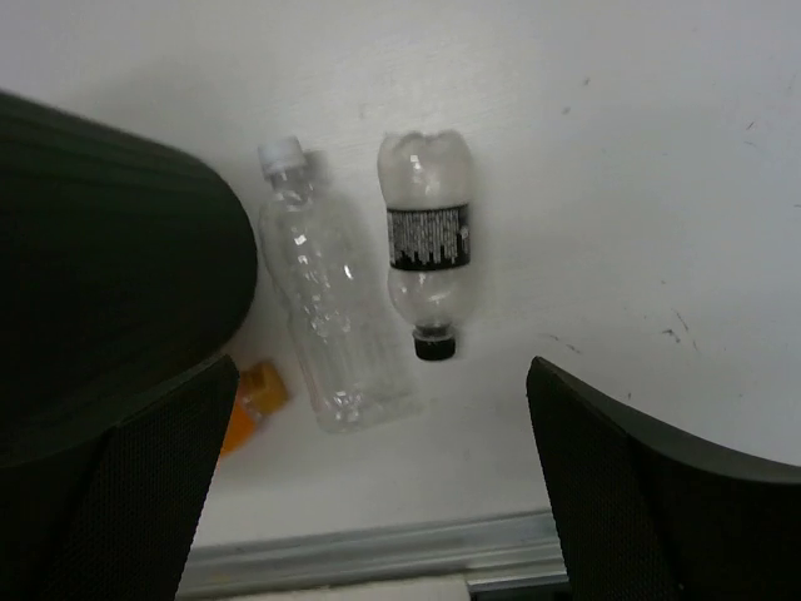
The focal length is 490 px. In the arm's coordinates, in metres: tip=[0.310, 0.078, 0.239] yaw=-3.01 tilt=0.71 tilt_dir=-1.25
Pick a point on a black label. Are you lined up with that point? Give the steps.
Black label: pixel (429, 241)
Where the gripper would land, going straight down: (436, 282)
Error right in the image ~ -0.004 m
Error up in the image ~ 0.028 m
Image right, in the arm's axes = (cos(yaw), sin(yaw)) = (cos(-3.01), sin(-3.01)) = (-0.991, -0.131)
Image up, in the arm's axes = (-sin(yaw), cos(yaw)) = (0.131, -0.991)
Move = error right * image right + error up * image up = -0.004 * (-0.991, -0.131) + 0.028 * (0.131, -0.991) = (0.008, -0.027) m
Target = tip + move = (0.310, 0.078) + (0.008, -0.027) = (0.318, 0.051) m
Length of the move = sqrt(0.008**2 + (-0.027)**2) = 0.028 m
Lined up (within 0.02 m)? 0.028 >= 0.02, so no
